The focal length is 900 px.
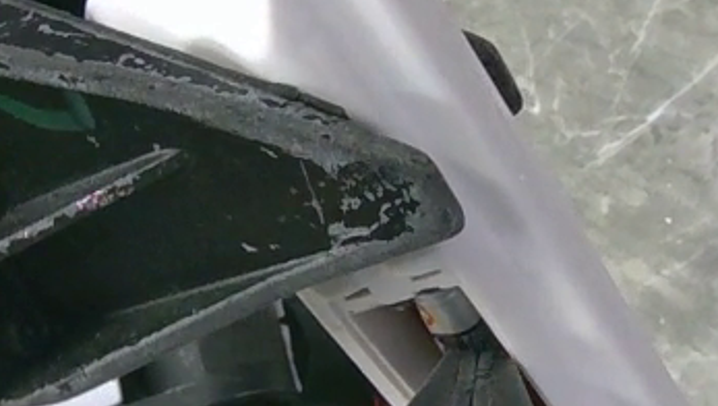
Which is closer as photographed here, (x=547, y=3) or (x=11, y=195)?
(x=11, y=195)

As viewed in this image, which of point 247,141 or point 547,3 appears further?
point 547,3

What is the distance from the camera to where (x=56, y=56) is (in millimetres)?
116

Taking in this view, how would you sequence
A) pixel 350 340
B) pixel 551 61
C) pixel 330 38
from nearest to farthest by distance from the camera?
pixel 330 38 → pixel 350 340 → pixel 551 61

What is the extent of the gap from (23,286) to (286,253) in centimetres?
4.4

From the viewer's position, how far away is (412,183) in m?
0.115

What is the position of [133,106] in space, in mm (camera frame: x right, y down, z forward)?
(-28, -12, 121)

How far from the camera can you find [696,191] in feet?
1.224

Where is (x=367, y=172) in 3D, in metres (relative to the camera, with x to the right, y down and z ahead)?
(0.001, -0.004, 0.115)

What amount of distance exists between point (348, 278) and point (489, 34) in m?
0.350

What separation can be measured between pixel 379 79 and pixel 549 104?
0.331 meters

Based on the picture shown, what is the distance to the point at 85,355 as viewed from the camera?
0.143 metres

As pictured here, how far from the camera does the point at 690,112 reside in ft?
1.243

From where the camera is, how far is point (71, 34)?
0.119 meters

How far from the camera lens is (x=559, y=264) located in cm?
13.1

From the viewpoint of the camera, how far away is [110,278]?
0.463 feet

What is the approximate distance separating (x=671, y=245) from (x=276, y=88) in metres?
0.303

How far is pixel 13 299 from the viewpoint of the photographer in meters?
0.145

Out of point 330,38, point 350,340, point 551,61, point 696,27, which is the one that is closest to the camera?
point 330,38

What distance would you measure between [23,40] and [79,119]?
0.041 ft

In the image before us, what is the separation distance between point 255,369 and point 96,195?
285 mm

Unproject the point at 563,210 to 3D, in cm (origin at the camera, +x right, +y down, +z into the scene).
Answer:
(3.1, 0.1, 13.4)

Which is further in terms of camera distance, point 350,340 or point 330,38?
point 350,340
